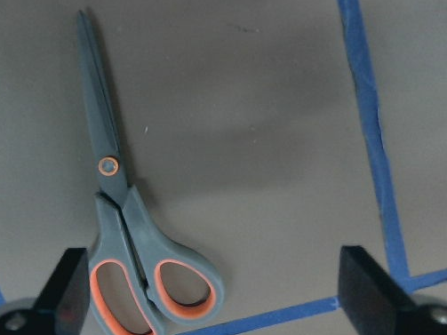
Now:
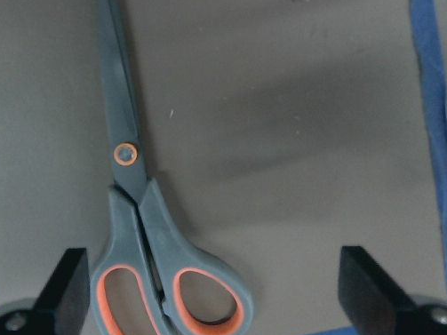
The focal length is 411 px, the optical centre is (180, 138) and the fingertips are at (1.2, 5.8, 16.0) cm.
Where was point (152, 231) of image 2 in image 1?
[134, 230]
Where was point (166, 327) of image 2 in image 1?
[151, 310]
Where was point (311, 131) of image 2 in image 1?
[266, 139]
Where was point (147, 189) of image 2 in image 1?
[129, 195]
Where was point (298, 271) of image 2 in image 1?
[261, 257]
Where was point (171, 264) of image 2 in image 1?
[152, 257]
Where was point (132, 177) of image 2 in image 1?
[115, 185]
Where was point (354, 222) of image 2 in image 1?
[307, 215]
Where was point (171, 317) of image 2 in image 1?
[154, 302]
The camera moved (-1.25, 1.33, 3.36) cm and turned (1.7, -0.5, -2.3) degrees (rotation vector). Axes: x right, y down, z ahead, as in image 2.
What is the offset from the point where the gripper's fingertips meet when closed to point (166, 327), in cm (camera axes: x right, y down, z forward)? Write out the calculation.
In image 1: (151, 310)
Lens distortion: small
Without the rotation = (151, 310) rotated by (-1.7, 0.5, 2.3) degrees = (147, 323)
Shift in x = 147 - 166 = -19 px
Pixels from centre = 147 - 180 = -33 px
Depth = (focal length · move right - pixels from centre · move ahead) / shift = (411 · (-1.25) - (-33) · 3.36) / (-19) = (-513.75 - (-110.88)) / (-19) = -402.87 / (-19) = 21.2 cm
Right of the camera = (x - centre x) · depth / focal length = (166 - 180) · 21.2 / 411 = -0.7 cm
Down from the camera = (y - centre y) · depth / focal length = (327 - 138) · 21.2 / 411 = 9.7 cm
Offset = (right, down, depth) - fingertips = (-0.7, 9.7, 21.2) - (1.2, 5.8, 16.0) = (-1.9, 3.9, 5.2) cm
Between the fingers? no
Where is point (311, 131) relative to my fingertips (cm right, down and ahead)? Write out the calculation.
In image 1: (266, 139)
Lens distortion: small
Without the rotation = (266, 139) rotated by (-1.7, 0.5, 2.3) degrees = (269, 155)
Shift in x = 269 - 311 = -42 px
Pixels from centre = 269 - 180 = 89 px
Depth = (focal length · move right - pixels from centre · move ahead) / shift = (411 · (-1.25) - 89 · 3.36) / (-42) = (-513.75 - 299.04) / (-42) = -812.79 / (-42) = 19.4 cm
Right of the camera = (x - centre x) · depth / focal length = (311 - 180) · 19.4 / 411 = 6.2 cm
Down from the camera = (y - centre y) · depth / focal length = (131 - 138) · 19.4 / 411 = -0.3 cm
Offset = (right, down, depth) - fingertips = (6.2, -0.3, 19.4) - (1.2, 5.8, 16.0) = (5.0, -6.1, 3.4) cm
Between the fingers? no
